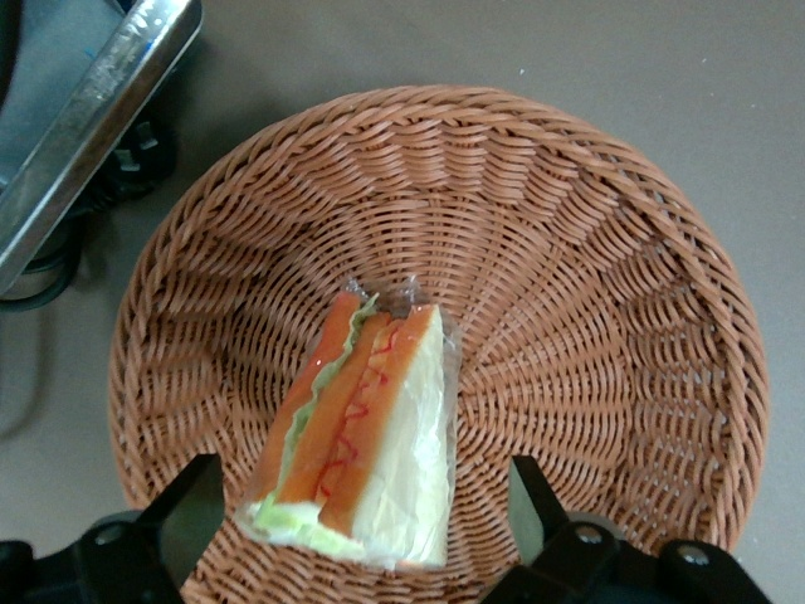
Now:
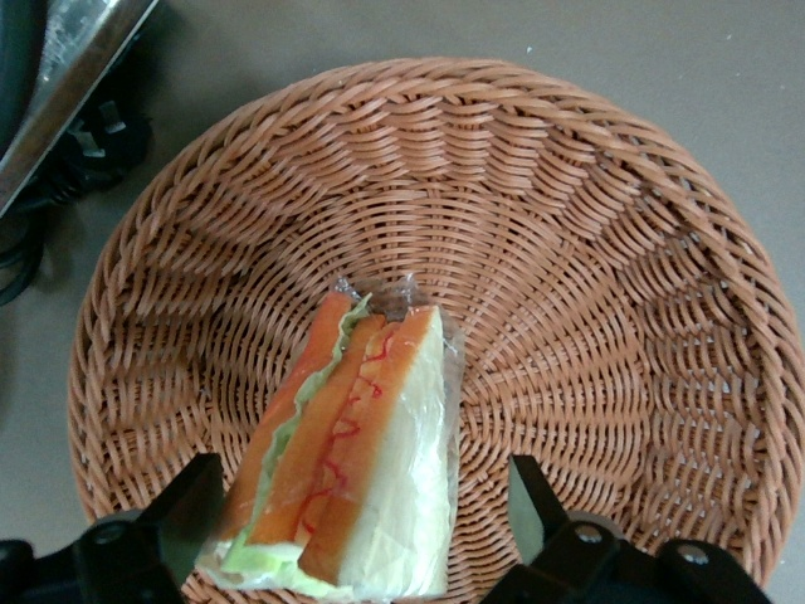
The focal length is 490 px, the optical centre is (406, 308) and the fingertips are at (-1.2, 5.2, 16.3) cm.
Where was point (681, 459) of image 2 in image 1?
[659, 444]
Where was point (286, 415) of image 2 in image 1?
[304, 400]
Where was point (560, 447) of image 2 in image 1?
[549, 433]
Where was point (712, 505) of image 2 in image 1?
[685, 485]
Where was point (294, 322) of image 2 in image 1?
[309, 319]
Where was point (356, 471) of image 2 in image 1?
[366, 446]
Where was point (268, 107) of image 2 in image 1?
[288, 129]
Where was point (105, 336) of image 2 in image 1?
[141, 331]
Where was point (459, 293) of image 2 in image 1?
[458, 293]
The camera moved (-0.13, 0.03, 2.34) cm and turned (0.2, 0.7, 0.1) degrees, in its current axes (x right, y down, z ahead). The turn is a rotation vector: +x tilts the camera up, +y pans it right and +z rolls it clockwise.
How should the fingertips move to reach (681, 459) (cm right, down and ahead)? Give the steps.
Match in image 1: (659, 444)
Lens distortion: small
Corrected for the turn = (659, 444) rotated by (-0.2, -0.7, -0.1) degrees = (652, 445)
Disparity in x = 652 - 681 = -29 px
Pixels from centre = 652 - 406 = 246 px
Depth = (focal length * move right - pixels from centre * move ahead) / disparity = (490 * (-0.13) - 246 * 2.34) / (-29) = (-63.7 - 575.64) / (-29) = -639.34 / (-29) = 22.0 cm
Right of the camera = (x - centre x) * depth / focal length = (681 - 406) * 22.0 / 490 = 12.3 cm
Down from the camera = (y - centre y) * depth / focal length = (459 - 308) * 22.0 / 490 = 6.8 cm
Offset = (right, down, depth) - fingertips = (12.3, 6.8, 22.0) - (-1.2, 5.2, 16.3) = (13.5, 1.6, 5.7) cm
Between the fingers? no
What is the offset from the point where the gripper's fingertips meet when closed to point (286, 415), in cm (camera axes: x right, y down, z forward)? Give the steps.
Match in image 1: (304, 400)
Lens distortion: small
Corrected for the turn = (304, 400) rotated by (-0.2, -0.7, -0.1) degrees = (298, 402)
Disparity in y = 402 - 415 = -13 px
Pixels from centre = 402 - 308 = 94 px
Depth = (focal length * move down - pixels from centre * move ahead) / disparity = (490 * 0.03 - 94 * 2.34) / (-13) = (14.7 - 219.96) / (-13) = -205.26 / (-13) = 15.8 cm
Right of the camera = (x - centre x) * depth / focal length = (286 - 406) * 15.8 / 490 = -3.9 cm
Down from the camera = (y - centre y) * depth / focal length = (415 - 308) * 15.8 / 490 = 3.5 cm
Offset = (right, down, depth) - fingertips = (-3.9, 3.5, 15.8) - (-1.2, 5.2, 16.3) = (-2.7, -1.7, -0.5) cm
Between the fingers? no
